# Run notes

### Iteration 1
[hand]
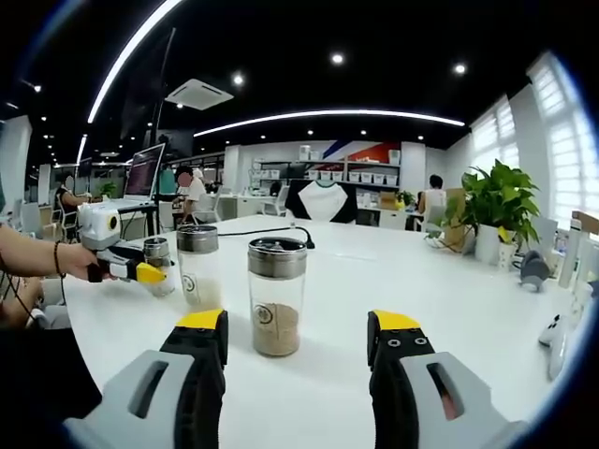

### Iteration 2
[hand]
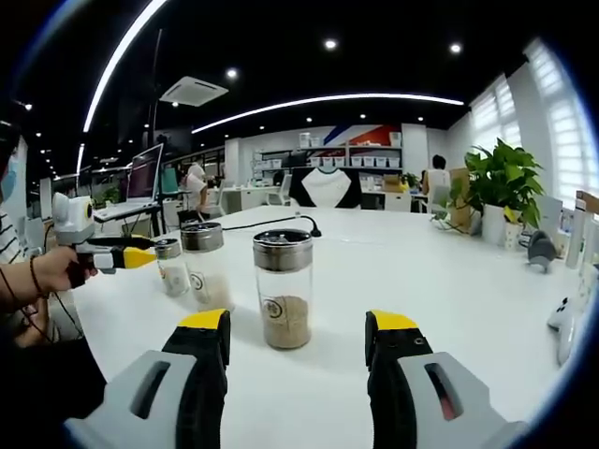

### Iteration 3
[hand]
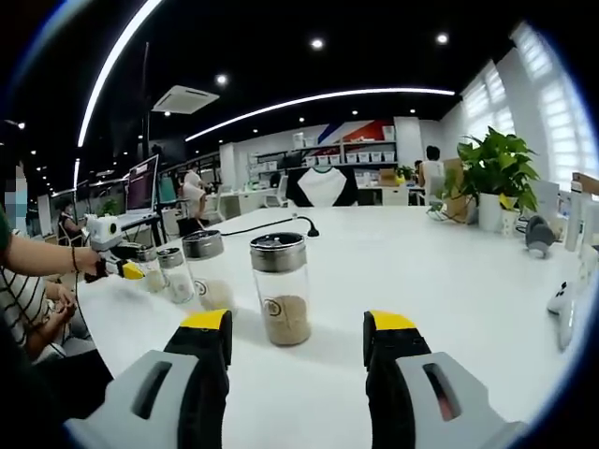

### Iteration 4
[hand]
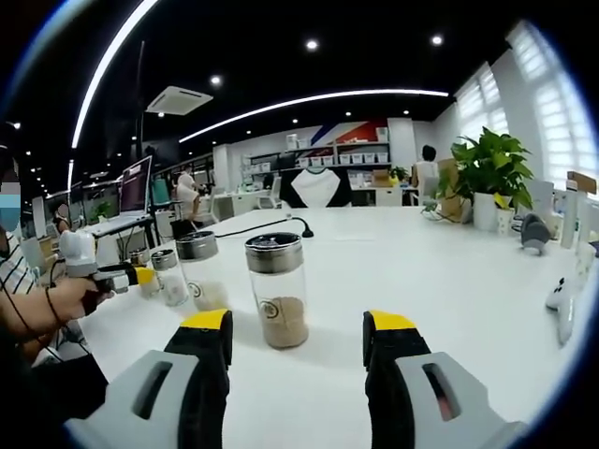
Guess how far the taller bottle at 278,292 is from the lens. The camera is 17.0 cm from the taller bottle at 278,292.
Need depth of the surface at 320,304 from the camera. I'd estimate 26.8 cm.
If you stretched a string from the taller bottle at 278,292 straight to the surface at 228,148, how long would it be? Close to 630.7 cm.
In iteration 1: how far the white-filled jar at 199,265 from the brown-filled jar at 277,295 That's roughly 10.4 cm.
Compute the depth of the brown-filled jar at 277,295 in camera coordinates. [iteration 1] I'd say 16.1 cm.
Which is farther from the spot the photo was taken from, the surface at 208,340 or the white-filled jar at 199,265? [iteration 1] The white-filled jar at 199,265 is the farther one.
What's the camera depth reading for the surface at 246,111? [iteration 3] Estimated at 403.7 cm.
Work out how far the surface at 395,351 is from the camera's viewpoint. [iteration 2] It's about 6.3 cm away.
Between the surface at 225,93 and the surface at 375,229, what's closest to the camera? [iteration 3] The surface at 375,229, by the look of it.
